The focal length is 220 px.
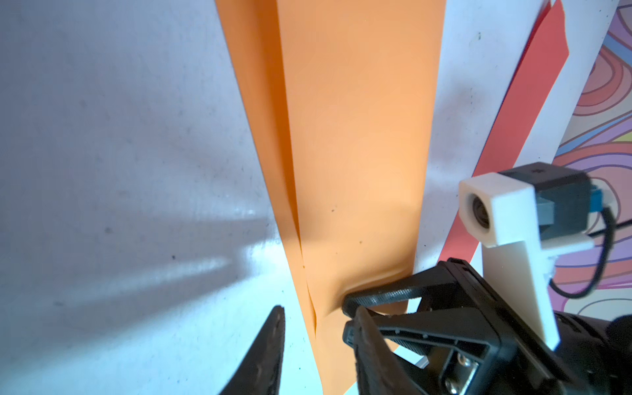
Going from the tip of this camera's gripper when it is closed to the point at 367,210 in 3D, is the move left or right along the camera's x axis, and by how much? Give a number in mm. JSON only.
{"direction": "right", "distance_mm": 31}

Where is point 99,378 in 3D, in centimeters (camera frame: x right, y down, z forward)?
(-8.1, 6.4, 8.2)

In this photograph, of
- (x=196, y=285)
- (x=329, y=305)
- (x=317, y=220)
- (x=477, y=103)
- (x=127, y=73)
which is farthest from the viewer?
(x=477, y=103)

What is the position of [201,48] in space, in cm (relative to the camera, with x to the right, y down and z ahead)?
(-3.6, -4.2, 6.9)

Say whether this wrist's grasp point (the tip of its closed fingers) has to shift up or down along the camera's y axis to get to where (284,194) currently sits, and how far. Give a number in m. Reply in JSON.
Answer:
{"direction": "up", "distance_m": 0.051}

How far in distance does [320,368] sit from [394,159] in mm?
157

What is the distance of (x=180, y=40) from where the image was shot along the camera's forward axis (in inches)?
2.57

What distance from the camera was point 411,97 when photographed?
12.2 centimetres

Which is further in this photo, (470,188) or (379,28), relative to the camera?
(470,188)

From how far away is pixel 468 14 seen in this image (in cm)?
13.8

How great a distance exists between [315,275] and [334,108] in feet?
0.292

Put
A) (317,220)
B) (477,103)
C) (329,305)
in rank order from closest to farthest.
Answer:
(317,220) → (329,305) → (477,103)

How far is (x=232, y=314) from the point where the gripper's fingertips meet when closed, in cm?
4.4

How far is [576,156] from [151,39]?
30.19 inches

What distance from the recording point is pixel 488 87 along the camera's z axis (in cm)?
18.9

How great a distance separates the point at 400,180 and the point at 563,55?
1.061ft

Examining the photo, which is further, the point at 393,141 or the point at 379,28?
the point at 393,141

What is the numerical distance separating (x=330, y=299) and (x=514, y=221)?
11.3 cm

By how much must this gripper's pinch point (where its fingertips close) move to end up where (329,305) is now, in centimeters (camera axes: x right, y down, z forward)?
(0.8, 2.1, 5.5)

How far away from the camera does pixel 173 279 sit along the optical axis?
0.087m

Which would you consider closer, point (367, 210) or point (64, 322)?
point (64, 322)

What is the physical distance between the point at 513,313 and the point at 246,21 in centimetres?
20.1

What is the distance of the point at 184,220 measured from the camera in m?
0.083

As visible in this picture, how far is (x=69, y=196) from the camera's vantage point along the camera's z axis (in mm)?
63

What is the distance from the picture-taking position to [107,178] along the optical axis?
2.61 inches

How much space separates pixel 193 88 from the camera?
7.1 cm

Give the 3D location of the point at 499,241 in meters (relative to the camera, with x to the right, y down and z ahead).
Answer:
(0.099, 0.024, 0.119)
